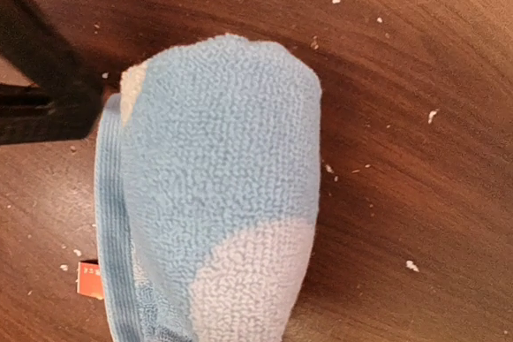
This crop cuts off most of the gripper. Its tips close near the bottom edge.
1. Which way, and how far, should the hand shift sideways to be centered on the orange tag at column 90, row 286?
Left 2.8 in
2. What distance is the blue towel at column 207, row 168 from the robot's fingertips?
2.5 in
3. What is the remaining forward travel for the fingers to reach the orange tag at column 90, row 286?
1.2 in
